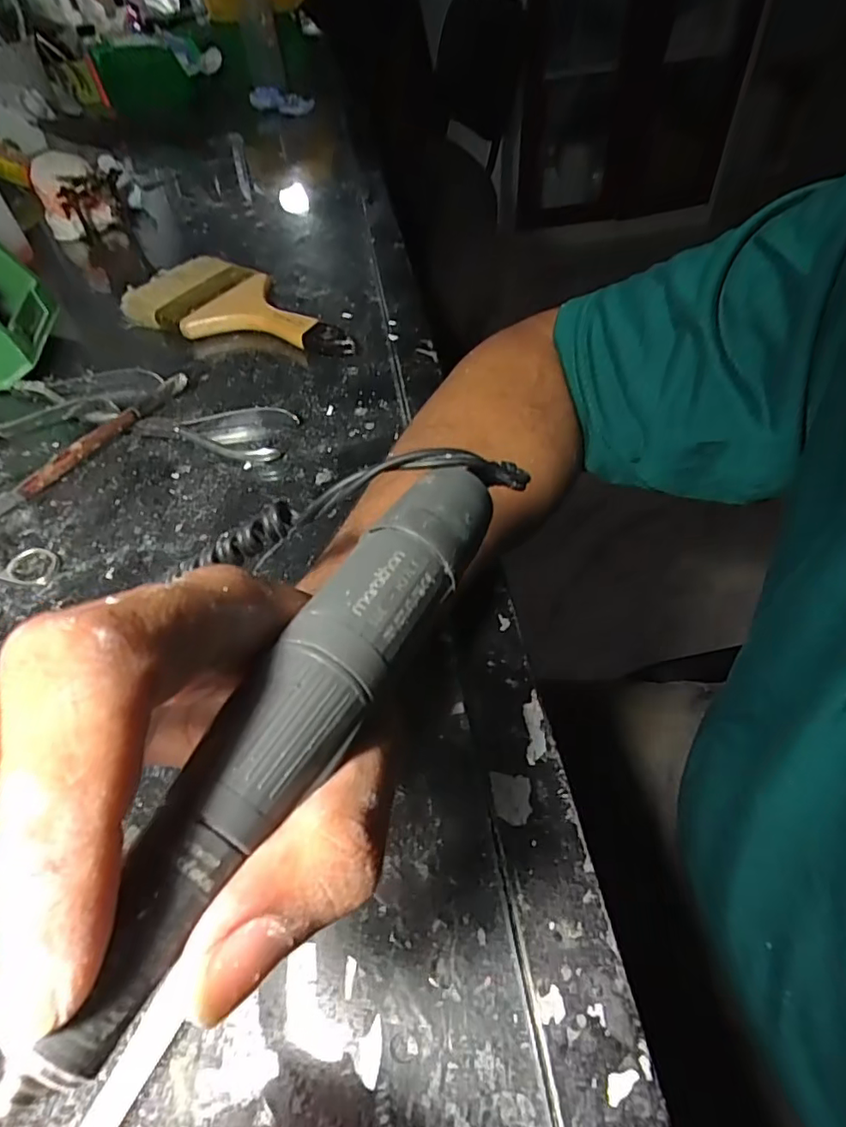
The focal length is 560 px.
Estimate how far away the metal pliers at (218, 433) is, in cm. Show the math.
Edge pixels: (137, 429), (298, 429)
Physical size across the line of sight ~ 10.9 cm
Size in the image = 298 - 137 = 161 px
Distance from the camera = focal length * physical size / size in the image = 560 * 10.9 / 161 = 37.9 cm
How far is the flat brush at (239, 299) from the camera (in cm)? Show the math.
Edge pixels: (122, 313), (352, 339)
Physical size across the line of sight ~ 19.6 cm
Size in the image = sqrt((352 - 122)**2 + (339 - 313)**2) = 231 px
Distance from the camera = focal length * physical size / size in the image = 560 * 19.6 / 231 = 47.5 cm
